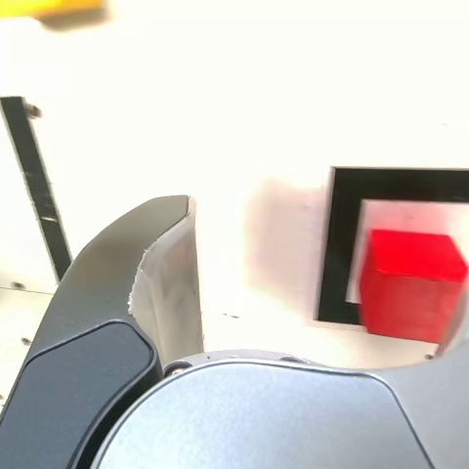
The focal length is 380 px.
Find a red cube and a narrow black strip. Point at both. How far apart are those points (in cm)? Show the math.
Red cube: at (413, 274), depth ≈ 17.3 cm
Narrow black strip: at (14, 109), depth ≈ 22.5 cm
Offset in the image plane ≈ 22.7 cm
Depth offset = 22.5 − 17.3 = 5.2 cm
Straight-line distance = √(offset in the image plane² + depth offset²) = √(22.7² + 5.2²) = 23.3 cm
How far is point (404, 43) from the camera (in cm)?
16.2
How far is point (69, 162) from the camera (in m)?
0.23
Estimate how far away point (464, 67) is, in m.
0.16
